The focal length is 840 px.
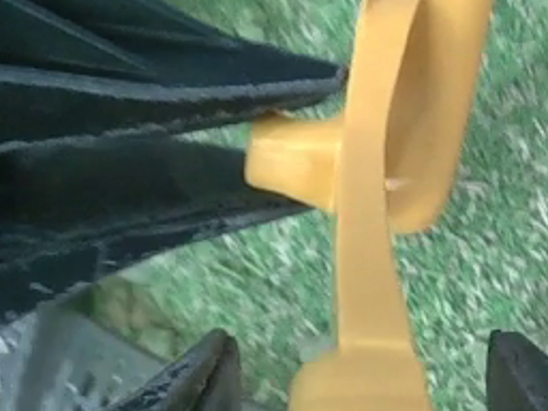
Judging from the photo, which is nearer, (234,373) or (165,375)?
(165,375)

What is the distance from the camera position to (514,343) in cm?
12.8

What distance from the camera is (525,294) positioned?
339mm

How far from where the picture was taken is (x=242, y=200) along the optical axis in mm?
179

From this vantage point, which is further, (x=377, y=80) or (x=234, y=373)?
(x=377, y=80)

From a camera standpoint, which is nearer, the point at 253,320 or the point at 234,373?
the point at 234,373

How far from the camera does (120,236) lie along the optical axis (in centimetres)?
17.0

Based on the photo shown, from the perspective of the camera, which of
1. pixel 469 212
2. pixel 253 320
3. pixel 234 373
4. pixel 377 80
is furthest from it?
pixel 253 320

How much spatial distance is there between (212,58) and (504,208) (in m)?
0.190

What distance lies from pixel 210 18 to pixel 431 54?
0.734 ft

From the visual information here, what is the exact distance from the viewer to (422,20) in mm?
189

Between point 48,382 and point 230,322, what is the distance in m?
0.078

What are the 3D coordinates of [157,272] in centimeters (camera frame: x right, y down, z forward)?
(-5.0, 3.0, 38.1)

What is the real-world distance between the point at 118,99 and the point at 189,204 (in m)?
0.029

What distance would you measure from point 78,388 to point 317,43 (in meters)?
0.182

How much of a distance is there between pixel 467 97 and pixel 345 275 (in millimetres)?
92

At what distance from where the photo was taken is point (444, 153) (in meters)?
0.204

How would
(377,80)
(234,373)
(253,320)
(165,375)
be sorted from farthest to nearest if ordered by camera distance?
(253,320)
(377,80)
(234,373)
(165,375)

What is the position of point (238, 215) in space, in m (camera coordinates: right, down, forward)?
(-0.007, 0.002, 0.179)

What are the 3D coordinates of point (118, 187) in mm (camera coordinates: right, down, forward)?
(-31, -4, 179)

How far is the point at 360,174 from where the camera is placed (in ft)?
0.505

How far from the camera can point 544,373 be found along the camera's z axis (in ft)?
0.370

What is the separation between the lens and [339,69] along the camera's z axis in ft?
0.590
